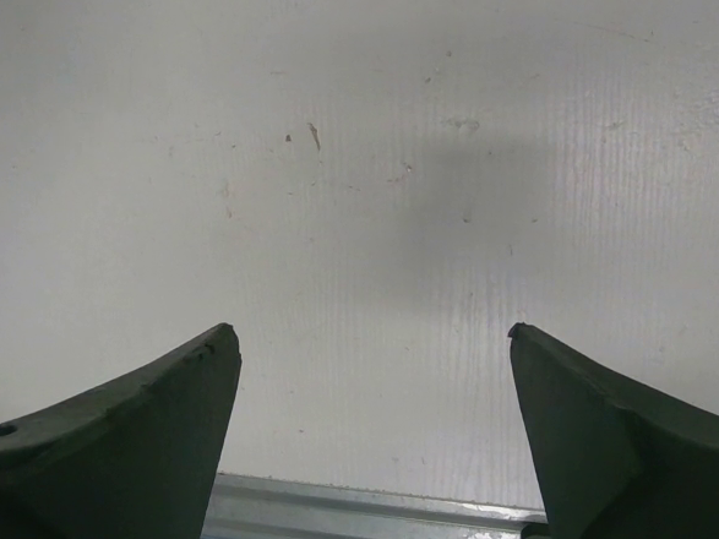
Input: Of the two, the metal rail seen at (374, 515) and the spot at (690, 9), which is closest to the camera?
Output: the spot at (690, 9)
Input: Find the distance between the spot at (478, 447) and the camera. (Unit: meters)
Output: ~0.329 m
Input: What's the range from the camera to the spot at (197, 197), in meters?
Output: ~0.334 m
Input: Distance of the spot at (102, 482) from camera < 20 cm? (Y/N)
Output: Y
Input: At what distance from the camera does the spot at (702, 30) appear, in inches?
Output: ~9.8 in
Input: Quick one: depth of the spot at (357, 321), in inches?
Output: ~12.9 in
